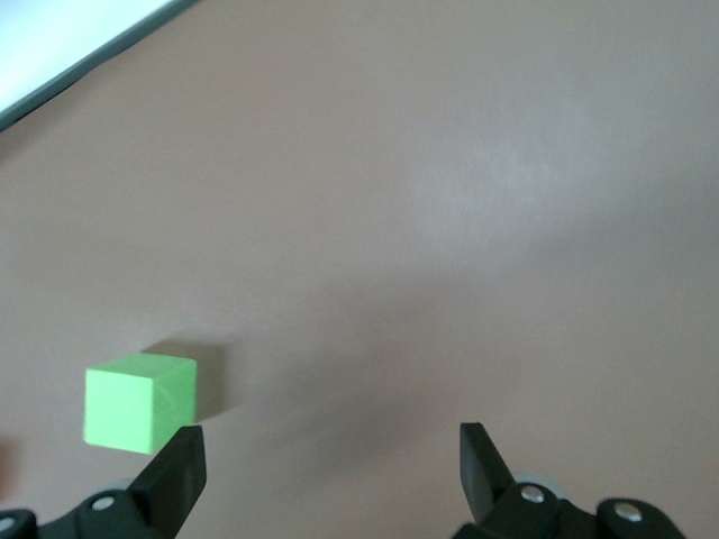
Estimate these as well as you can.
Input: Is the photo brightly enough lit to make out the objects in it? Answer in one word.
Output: Yes
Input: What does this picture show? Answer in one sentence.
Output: A bright green block sits on a plain greyish-beige surface near the two black fingers of an open gripper, with a bright panel with a dark edge in the top left corner.
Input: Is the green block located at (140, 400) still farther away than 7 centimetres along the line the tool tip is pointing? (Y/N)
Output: Y
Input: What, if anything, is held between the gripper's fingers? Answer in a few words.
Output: Nothing, it's empty.
